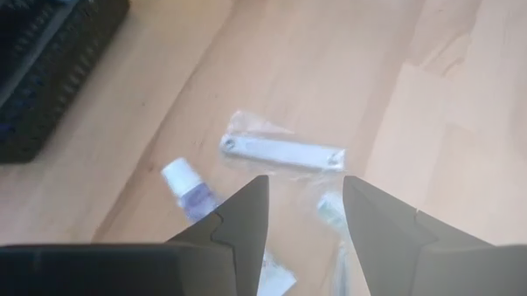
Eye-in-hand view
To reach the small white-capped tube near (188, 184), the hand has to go left.
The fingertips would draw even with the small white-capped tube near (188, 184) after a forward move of 1.9 inches.
